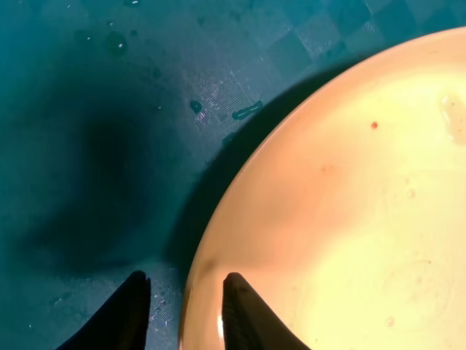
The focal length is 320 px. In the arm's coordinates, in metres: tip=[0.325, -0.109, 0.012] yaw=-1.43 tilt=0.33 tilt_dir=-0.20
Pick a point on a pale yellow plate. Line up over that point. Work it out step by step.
Pale yellow plate: at (348, 227)
Going straight down, the gripper lands at: (178, 264)
Offset right in the image ≈ 0.059 m
Offset up in the image ≈ 0.015 m
Image right, in the arm's axes = (cos(yaw), sin(yaw)) = (cos(-1.43), sin(-1.43)) = (0.140, -0.990)
Image up, in the arm's axes = (-sin(yaw), cos(yaw)) = (0.990, 0.140)
Move = offset right × image right + offset up × image up = 0.059 × (0.140, -0.990) + 0.015 × (0.990, 0.140) = (0.023, -0.056) m
Goal = tip + move = (0.325, -0.109) + (0.023, -0.056) = (0.348, -0.165) m
Distance to move = √(0.023² + (-0.056)²) = 0.061 m
Lined up before moving (within 0.02 m)? 0.061 ≥ 0.02, so no
